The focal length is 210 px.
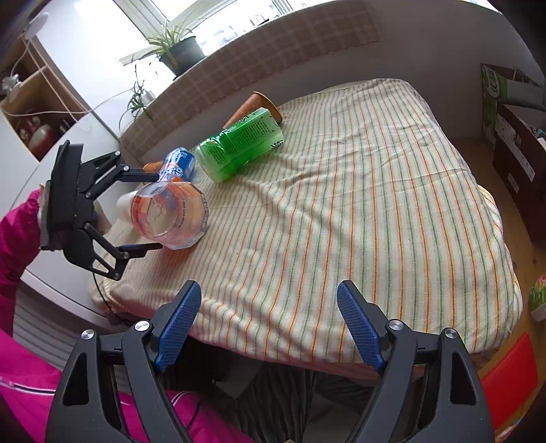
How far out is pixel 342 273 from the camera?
0.457 feet

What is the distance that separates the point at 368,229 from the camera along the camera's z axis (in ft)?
0.483

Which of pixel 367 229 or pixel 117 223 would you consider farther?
pixel 117 223

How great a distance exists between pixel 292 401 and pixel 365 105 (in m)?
0.473

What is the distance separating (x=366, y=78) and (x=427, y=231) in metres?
0.439

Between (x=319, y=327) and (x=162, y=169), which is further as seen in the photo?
(x=162, y=169)

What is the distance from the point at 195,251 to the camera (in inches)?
9.55

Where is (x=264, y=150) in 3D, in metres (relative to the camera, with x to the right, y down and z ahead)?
(-0.007, -0.108, 0.285)

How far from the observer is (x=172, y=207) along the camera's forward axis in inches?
8.32

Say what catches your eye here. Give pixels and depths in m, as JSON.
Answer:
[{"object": "striped bench", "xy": [358, 191], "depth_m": 0.172}, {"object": "blue can", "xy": [177, 167], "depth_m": 0.336}]

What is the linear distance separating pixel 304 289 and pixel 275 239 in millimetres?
58

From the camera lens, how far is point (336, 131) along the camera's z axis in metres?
0.241

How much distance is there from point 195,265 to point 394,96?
361 millimetres

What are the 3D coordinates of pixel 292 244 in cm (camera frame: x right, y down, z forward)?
(2.0, 1.5, 17.3)

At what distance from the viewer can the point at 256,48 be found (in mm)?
356

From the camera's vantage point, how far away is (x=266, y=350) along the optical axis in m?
0.134

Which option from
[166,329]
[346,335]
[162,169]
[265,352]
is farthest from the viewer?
[162,169]

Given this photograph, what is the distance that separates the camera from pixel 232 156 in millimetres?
267
